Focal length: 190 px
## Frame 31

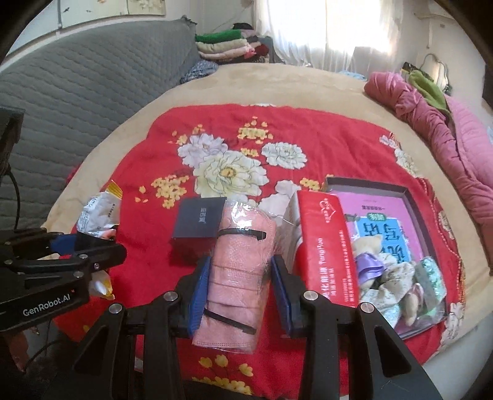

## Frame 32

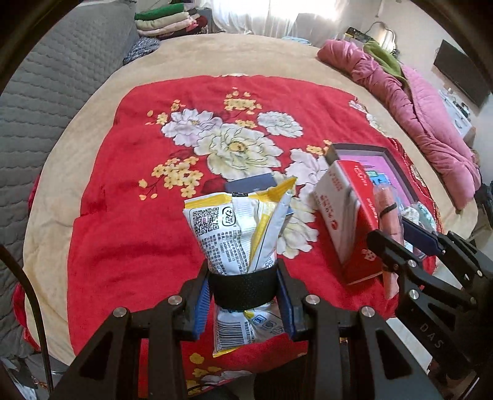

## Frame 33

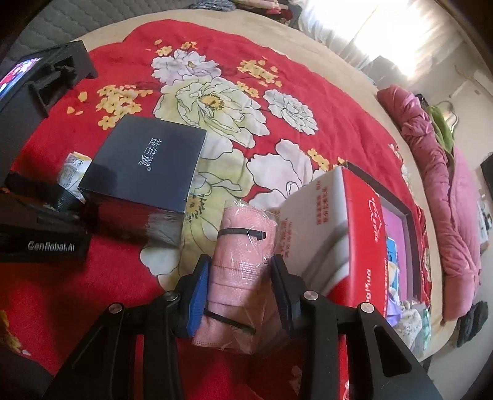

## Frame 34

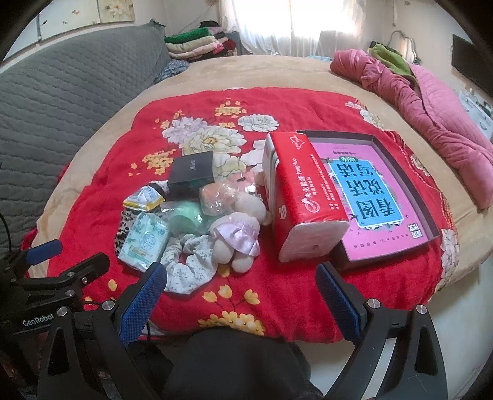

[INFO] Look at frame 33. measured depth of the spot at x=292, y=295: 0.076 meters
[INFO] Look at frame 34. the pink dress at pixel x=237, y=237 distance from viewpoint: 0.215 meters
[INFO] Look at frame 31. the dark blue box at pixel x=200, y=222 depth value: 0.255 meters
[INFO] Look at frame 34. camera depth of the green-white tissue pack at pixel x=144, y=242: 0.227 meters
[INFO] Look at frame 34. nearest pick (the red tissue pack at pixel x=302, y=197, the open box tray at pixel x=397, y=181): The red tissue pack
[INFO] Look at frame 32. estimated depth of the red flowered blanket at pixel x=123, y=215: 0.262 meters
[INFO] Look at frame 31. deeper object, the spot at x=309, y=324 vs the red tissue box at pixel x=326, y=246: The red tissue box at pixel x=326, y=246
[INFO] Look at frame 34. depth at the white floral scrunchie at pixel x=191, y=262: 0.220 meters
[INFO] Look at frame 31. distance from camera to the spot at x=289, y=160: 0.417 meters
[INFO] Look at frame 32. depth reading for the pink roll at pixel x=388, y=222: 0.116 meters
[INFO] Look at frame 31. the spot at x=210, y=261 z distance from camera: 0.111 meters
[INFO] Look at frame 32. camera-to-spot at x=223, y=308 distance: 0.093 meters
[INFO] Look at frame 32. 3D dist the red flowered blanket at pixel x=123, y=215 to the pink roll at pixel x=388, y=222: 0.340 meters
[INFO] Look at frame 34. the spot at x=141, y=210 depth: 0.264 meters
